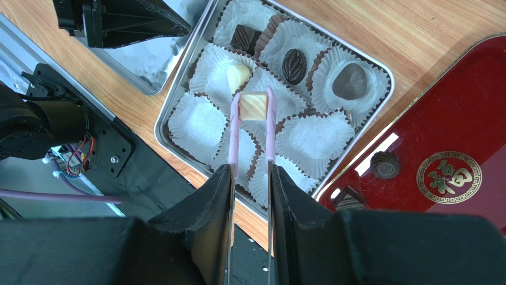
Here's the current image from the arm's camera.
To push the gold round emblem out of the shot without it ever being centred, should the camera turn left or right?
=> left
If only the right half of the picture were blacked out, would the gold round emblem be mostly blacked out too?
=> yes
